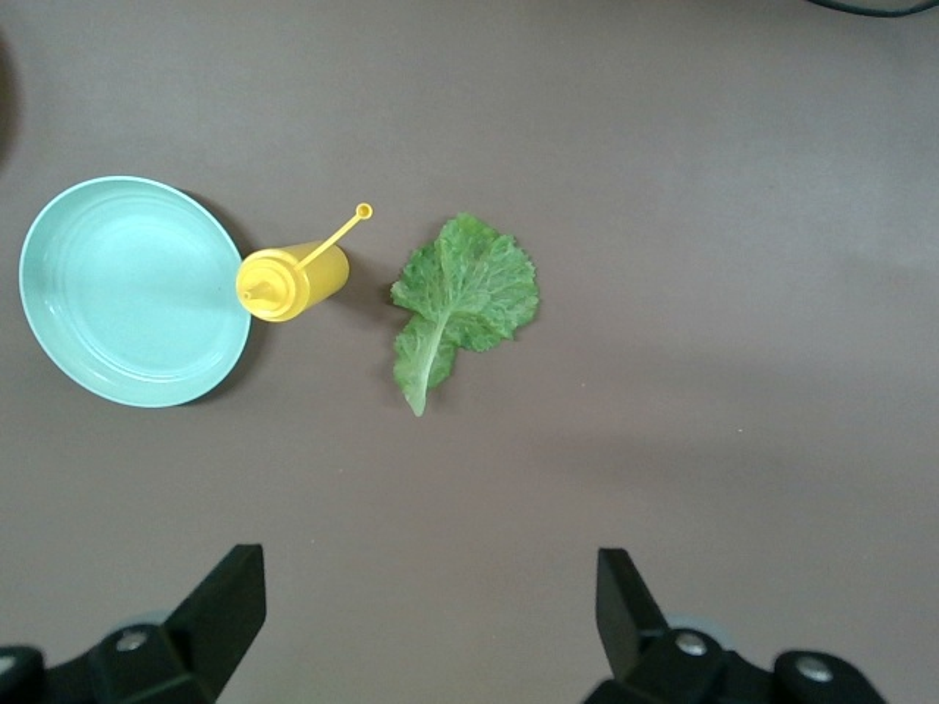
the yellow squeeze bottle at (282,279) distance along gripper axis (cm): 20.0
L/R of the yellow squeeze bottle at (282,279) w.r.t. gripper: left
